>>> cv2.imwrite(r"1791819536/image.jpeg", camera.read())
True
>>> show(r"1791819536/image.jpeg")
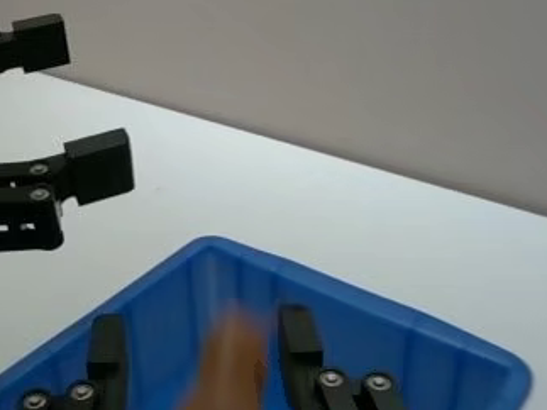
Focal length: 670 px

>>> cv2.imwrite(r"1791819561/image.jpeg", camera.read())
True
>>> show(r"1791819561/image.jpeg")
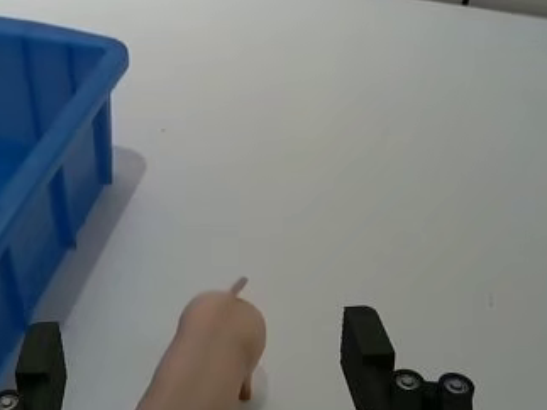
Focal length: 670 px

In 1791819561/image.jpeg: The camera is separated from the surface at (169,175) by 35.2 cm.
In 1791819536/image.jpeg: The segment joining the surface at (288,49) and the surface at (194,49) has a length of 11.1 cm.
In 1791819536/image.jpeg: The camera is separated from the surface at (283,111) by 63.9 cm.
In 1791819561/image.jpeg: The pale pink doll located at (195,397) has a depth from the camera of 20.7 cm.
